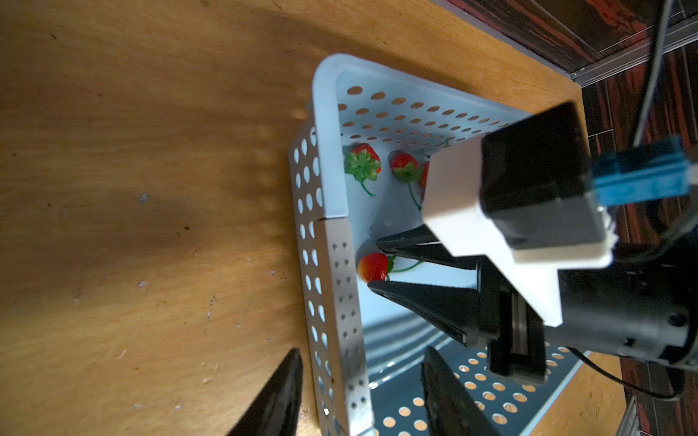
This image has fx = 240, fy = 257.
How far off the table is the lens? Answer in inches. 6.6 in
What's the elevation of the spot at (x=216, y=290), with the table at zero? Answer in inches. 0.0 in
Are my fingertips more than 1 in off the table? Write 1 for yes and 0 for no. 1
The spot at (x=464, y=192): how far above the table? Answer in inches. 4.9 in
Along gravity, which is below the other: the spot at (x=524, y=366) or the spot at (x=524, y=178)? the spot at (x=524, y=366)
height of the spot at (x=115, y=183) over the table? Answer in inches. 0.0 in
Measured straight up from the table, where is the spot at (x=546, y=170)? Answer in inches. 5.6 in
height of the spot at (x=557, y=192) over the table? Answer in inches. 5.7 in
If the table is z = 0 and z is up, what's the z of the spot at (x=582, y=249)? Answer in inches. 5.6 in
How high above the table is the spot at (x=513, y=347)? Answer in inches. 4.0 in
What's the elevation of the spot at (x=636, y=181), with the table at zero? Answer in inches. 6.1 in
